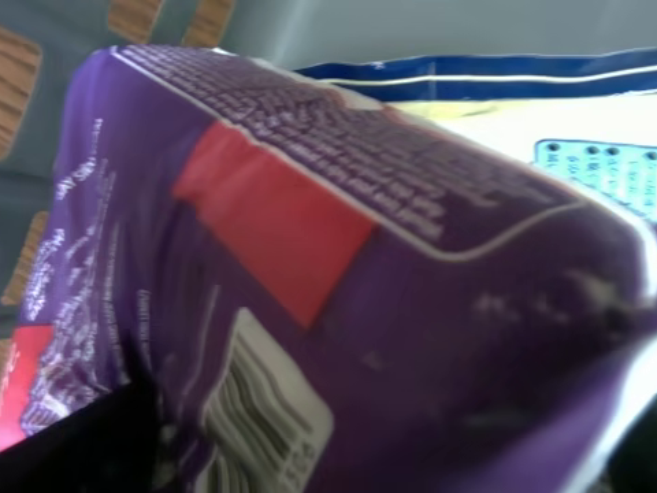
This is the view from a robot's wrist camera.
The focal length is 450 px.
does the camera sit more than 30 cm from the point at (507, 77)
no

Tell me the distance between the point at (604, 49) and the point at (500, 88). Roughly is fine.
3 cm

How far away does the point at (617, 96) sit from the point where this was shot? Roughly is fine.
13 cm

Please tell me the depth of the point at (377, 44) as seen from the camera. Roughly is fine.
15 cm

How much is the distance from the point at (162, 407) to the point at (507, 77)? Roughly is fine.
13 cm

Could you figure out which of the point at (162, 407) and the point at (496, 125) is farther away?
the point at (496, 125)

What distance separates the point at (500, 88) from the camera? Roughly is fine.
14 cm

